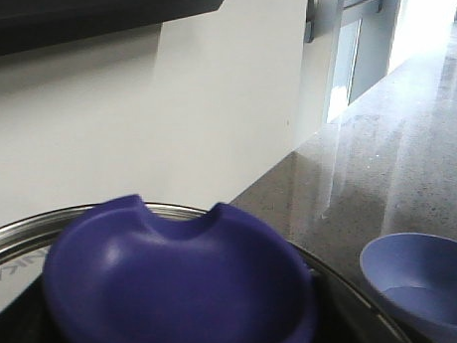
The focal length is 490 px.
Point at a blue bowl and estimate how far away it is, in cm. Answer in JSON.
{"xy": [191, 310], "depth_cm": 10.5}
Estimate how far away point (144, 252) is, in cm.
11.7
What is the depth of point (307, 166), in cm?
84.0
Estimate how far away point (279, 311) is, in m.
0.104
